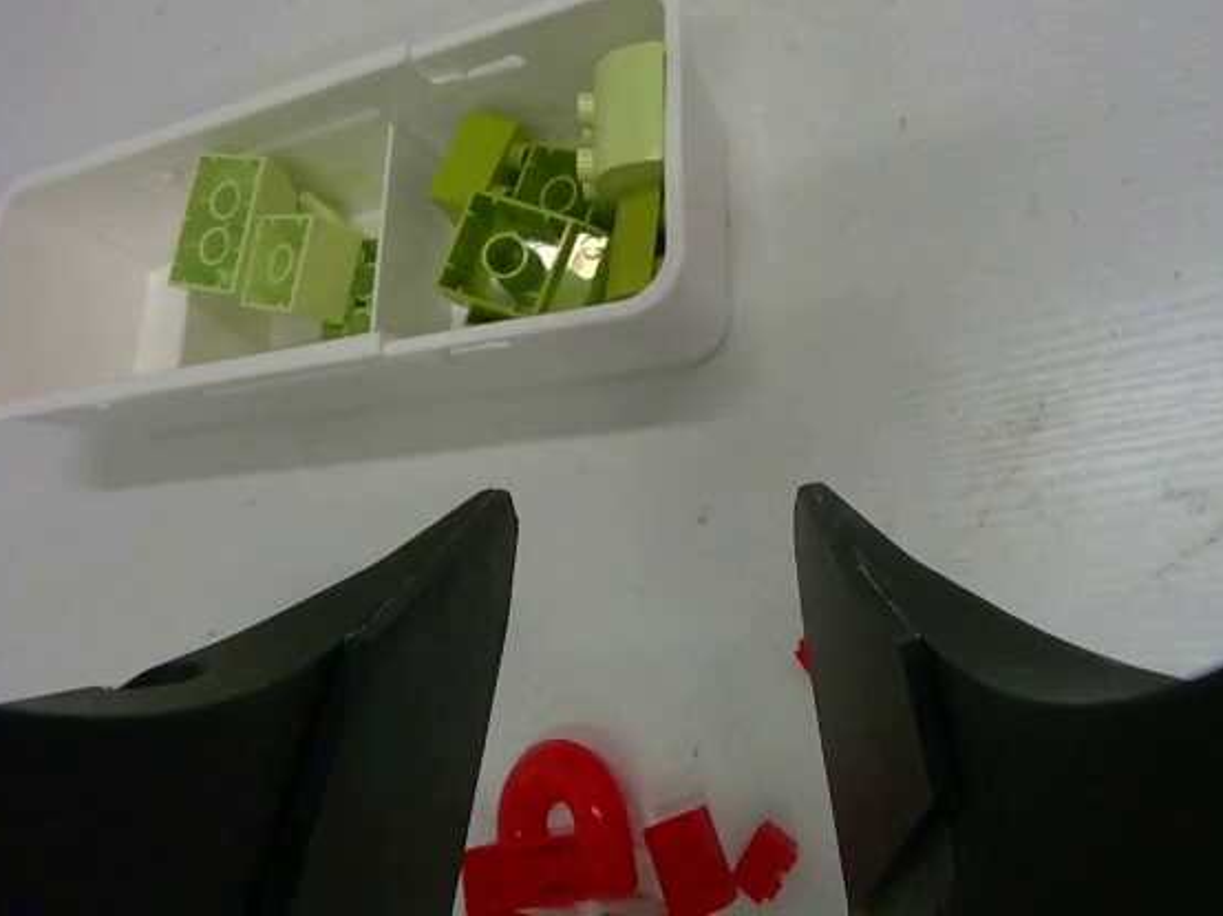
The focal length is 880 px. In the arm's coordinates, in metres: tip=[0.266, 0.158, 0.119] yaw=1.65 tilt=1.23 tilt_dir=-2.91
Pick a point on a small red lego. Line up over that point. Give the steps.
Small red lego: pixel (687, 850)
Where the gripper would land: (819, 570)
Gap right in the picture: about -0.037 m
Gap up in the picture: about -0.070 m
Picture right, in the arm's axes = (cos(yaw), sin(yaw)) = (cos(1.65), sin(1.65)) = (-0.079, 0.997)
Picture up, in the arm's axes = (-sin(yaw), cos(yaw)) = (-0.997, -0.079)
Move = gap right * picture right + gap up * picture up = -0.037 * (-0.079, 0.997) + (-0.070) * (-0.997, -0.079) = (0.073, -0.031) m
New position = tip + move = (0.266, 0.158) + (0.073, -0.031) = (0.339, 0.127) m
Length of the move = sqrt(0.073^2 + (-0.031)^2) = 0.079 m
Lined up before the move (within 0.02 m)? 0.079 >= 0.02, so no
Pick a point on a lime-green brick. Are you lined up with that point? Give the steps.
Lime-green brick: pixel (235, 188)
Where the gripper would land: (819, 570)
Gap right in the picture: about -0.176 m
Gap up in the picture: about 0.130 m
Picture right, in the arm's axes = (cos(yaw), sin(yaw)) = (cos(1.65), sin(1.65)) = (-0.079, 0.997)
Picture up, in the arm's axes = (-sin(yaw), cos(yaw)) = (-0.997, -0.079)
Move = gap right * picture right + gap up * picture up = -0.176 * (-0.079, 0.997) + 0.130 * (-0.997, -0.079) = (-0.116, -0.186) m
New position = tip + move = (0.266, 0.158) + (-0.116, -0.186) = (0.150, -0.028) m
Length of the move = sqrt((-0.116)^2 + (-0.186)^2) = 0.219 m
Lined up (within 0.02 m)? 0.219 >= 0.02, so no
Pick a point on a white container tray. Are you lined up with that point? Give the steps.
White container tray: pixel (84, 332)
Where the gripper would land: (819, 570)
Gap right in the picture: about -0.288 m
Gap up in the picture: about 0.107 m
Picture right, in the arm's axes = (cos(yaw), sin(yaw)) = (cos(1.65), sin(1.65)) = (-0.079, 0.997)
Picture up, in the arm's axes = (-sin(yaw), cos(yaw)) = (-0.997, -0.079)
Move = gap right * picture right + gap up * picture up = -0.288 * (-0.079, 0.997) + 0.107 * (-0.997, -0.079) = (-0.084, -0.296) m
New position = tip + move = (0.266, 0.158) + (-0.084, -0.296) = (0.182, -0.138) m
Length of the move = sqrt((-0.084)^2 + (-0.296)^2) = 0.308 m
Lined up (within 0.02 m)? 0.308 >= 0.02, so no
